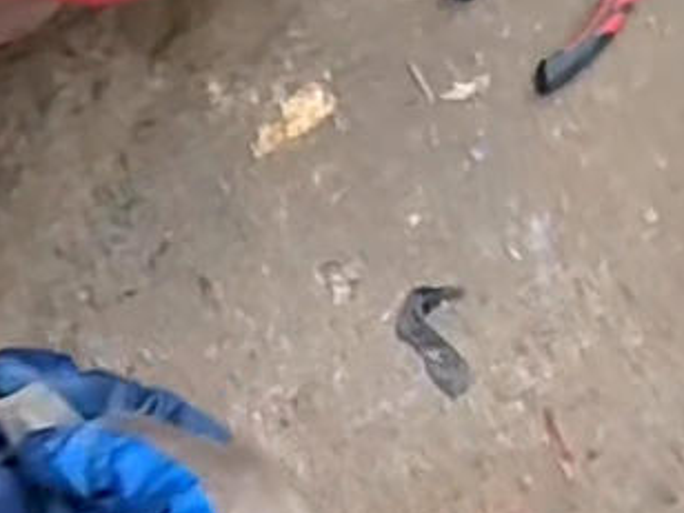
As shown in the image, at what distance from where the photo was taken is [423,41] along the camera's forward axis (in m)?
0.631

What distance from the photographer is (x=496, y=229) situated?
0.613m

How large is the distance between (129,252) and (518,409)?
0.612 feet

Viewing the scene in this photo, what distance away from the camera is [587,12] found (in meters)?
0.631

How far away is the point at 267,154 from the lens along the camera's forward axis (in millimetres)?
616

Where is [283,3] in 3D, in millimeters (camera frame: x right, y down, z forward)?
(-27, -117, 624)

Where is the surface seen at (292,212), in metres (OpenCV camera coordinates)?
(-0.022, -0.020, 0.612)

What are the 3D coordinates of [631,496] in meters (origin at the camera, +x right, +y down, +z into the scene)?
(0.131, 0.108, 0.597)

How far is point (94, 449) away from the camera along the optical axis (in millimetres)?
379

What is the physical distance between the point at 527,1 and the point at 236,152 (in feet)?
0.516

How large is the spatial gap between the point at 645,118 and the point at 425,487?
20.3cm

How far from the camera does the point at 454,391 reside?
23.45 inches

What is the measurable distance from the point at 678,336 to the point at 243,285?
0.201 m

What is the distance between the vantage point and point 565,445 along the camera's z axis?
1.959ft

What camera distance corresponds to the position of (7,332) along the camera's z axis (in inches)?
22.79

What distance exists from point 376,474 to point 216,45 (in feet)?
0.677

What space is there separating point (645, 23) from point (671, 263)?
0.119 metres

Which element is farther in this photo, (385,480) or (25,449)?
(385,480)

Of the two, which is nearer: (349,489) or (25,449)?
(25,449)

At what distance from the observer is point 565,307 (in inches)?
24.00
